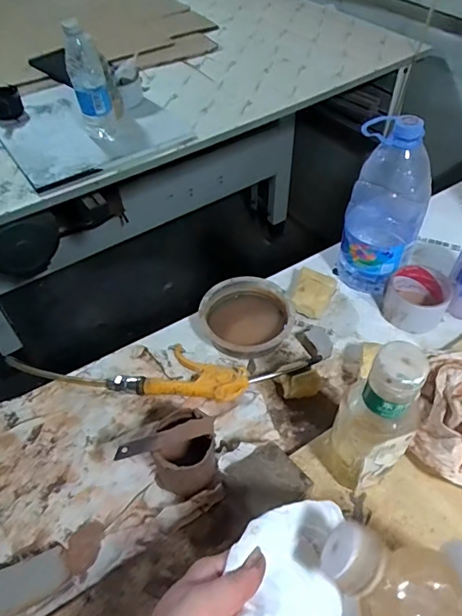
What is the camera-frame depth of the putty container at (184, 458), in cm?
49.5
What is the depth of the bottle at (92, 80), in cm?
87.4
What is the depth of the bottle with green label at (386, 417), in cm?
43.9
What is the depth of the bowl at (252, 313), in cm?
64.1
